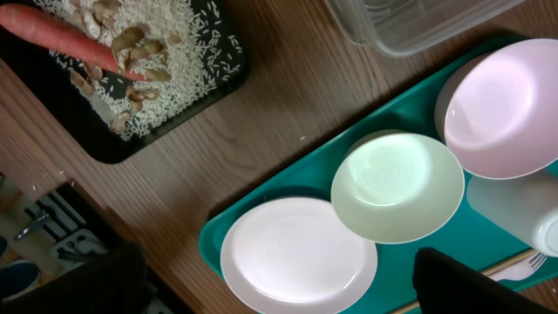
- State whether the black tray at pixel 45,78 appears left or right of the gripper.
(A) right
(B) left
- B
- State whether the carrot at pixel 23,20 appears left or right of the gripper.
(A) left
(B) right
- A
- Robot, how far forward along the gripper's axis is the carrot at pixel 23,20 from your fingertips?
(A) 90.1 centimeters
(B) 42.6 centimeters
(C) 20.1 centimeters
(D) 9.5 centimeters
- C
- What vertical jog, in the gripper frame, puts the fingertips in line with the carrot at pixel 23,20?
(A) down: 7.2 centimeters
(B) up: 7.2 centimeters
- B
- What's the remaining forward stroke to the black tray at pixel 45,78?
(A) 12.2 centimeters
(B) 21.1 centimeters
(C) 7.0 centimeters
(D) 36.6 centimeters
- B
